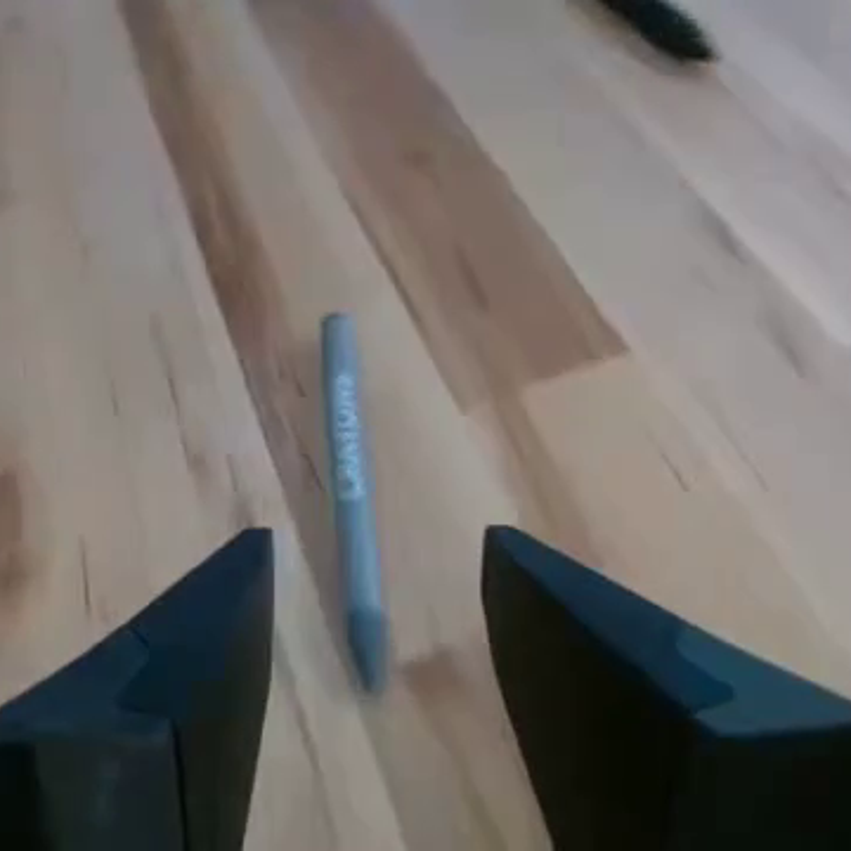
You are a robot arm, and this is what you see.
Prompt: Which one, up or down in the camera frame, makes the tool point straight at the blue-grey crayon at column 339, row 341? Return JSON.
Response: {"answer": "up"}

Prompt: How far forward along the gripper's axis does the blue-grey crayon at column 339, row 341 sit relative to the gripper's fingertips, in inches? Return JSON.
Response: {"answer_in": 3.2}

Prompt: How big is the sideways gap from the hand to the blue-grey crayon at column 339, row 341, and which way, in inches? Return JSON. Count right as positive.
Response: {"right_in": -0.2}

